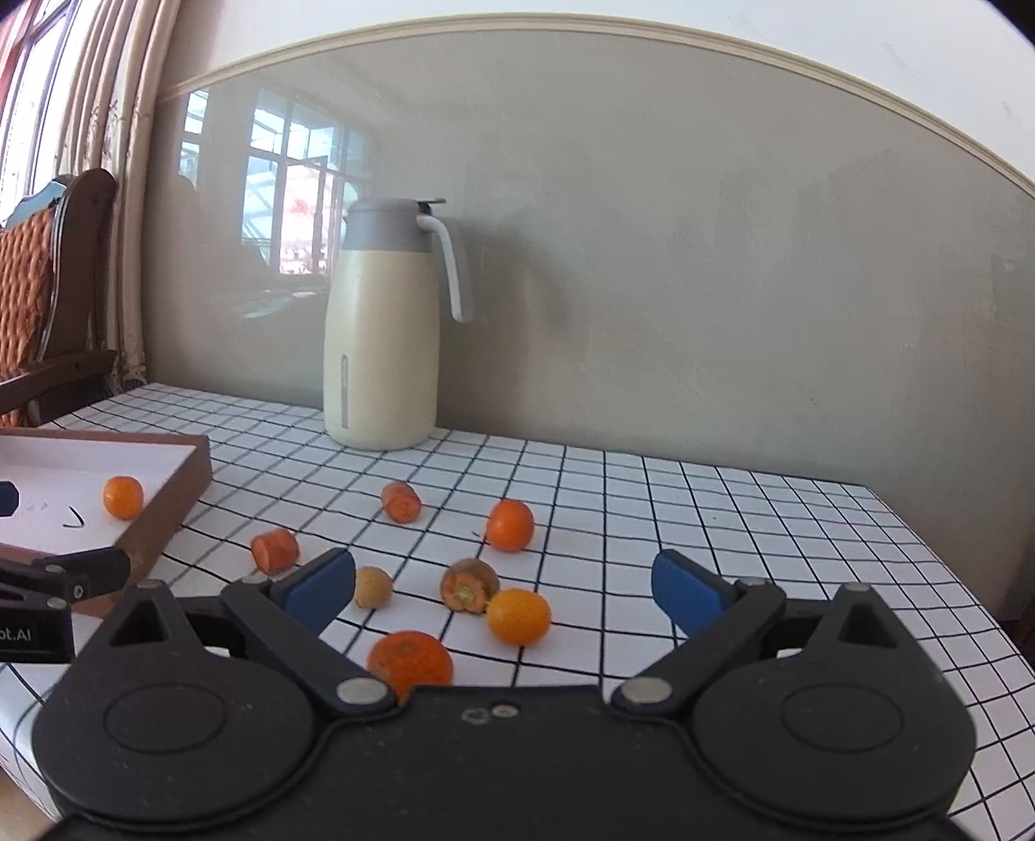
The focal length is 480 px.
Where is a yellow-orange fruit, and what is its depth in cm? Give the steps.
Pixel: (519, 616)
Endpoints: (491, 599), (545, 635)
Size in the image = sqrt((545 - 491)^2 + (635 - 599)^2) = 65 px
Real size: about 3.7 cm
Depth = focal length * real size / size in the image = 480 * 3.7 / 65 = 27.3 cm
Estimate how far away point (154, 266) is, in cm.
66.5
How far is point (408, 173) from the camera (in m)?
0.556
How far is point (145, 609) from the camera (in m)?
0.069
